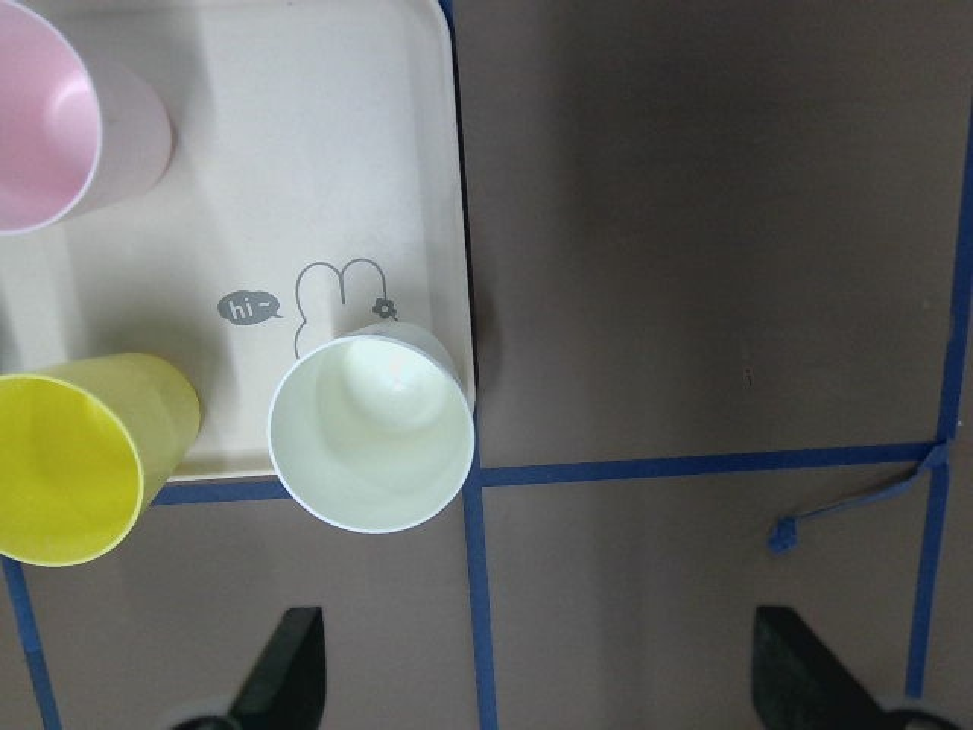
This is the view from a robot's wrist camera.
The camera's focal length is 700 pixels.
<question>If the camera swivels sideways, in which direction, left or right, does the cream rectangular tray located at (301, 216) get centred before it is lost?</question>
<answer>left</answer>
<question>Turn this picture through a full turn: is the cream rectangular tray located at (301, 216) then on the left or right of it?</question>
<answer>left</answer>
